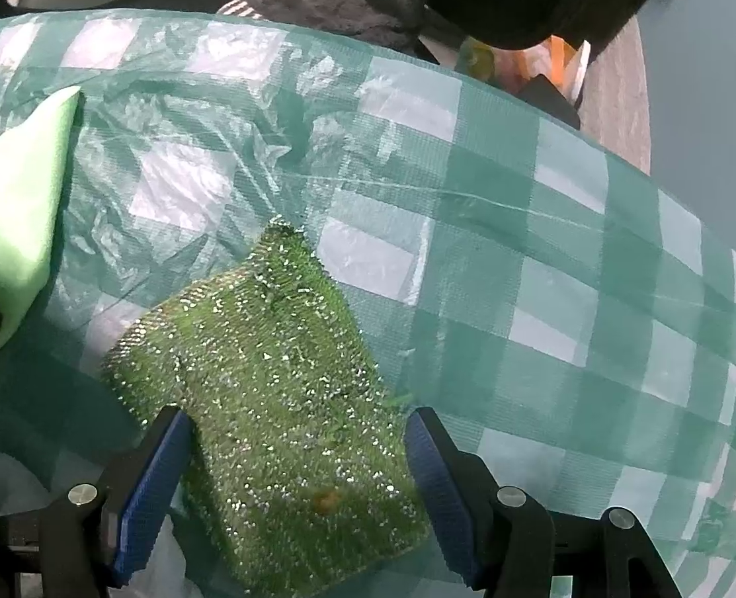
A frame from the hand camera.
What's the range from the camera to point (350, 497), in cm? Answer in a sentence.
Measured from the camera, point (350, 497) is 10.8 cm away.
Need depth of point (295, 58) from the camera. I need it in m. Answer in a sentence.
The estimated depth of point (295, 58) from the camera is 0.133 m.
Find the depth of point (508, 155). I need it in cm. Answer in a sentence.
Point (508, 155) sits 13.9 cm from the camera.
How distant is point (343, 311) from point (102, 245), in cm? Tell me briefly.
Straight-line distance, point (102, 245) to point (343, 311): 8.6 cm.
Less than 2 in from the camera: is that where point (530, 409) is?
No.
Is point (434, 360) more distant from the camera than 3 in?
Yes.
